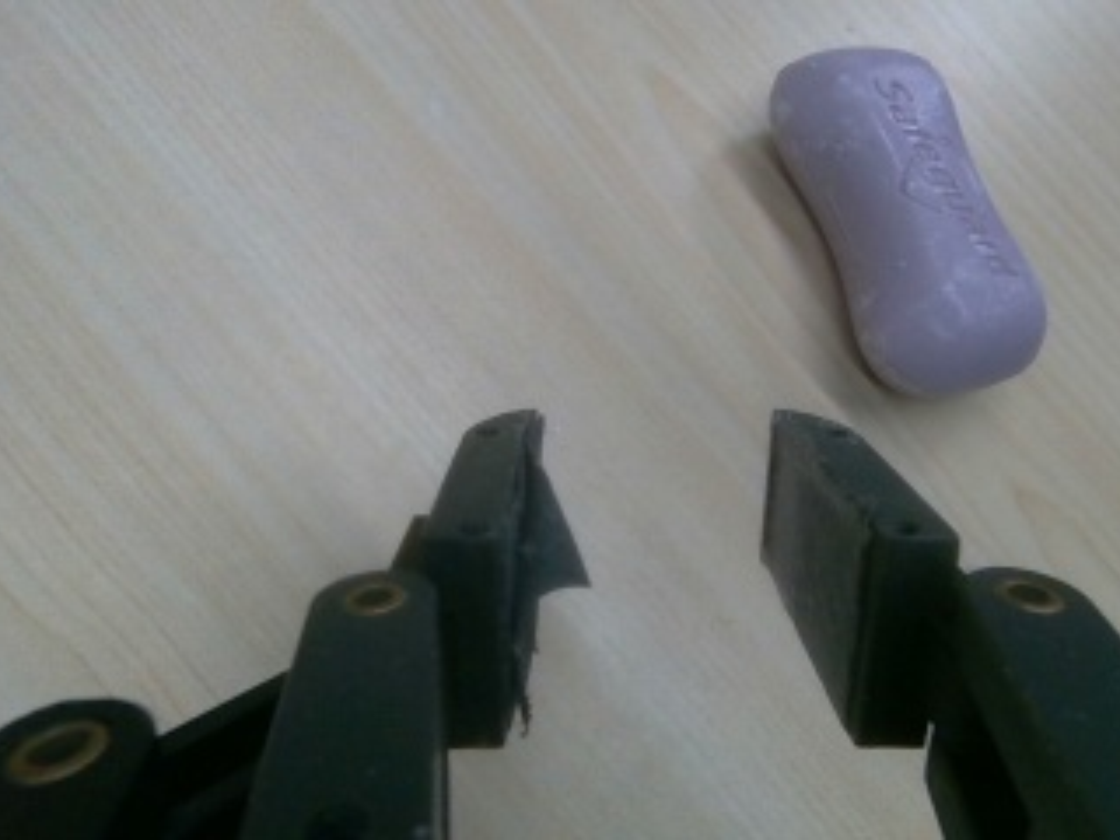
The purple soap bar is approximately 1.5 in in width.
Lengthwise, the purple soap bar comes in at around 3.5 in.
